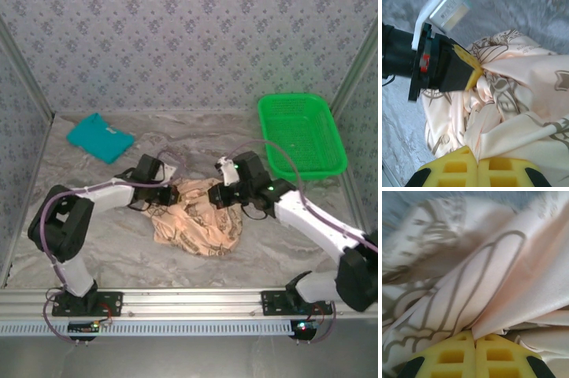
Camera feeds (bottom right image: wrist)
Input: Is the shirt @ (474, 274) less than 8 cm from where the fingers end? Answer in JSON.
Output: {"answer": true}
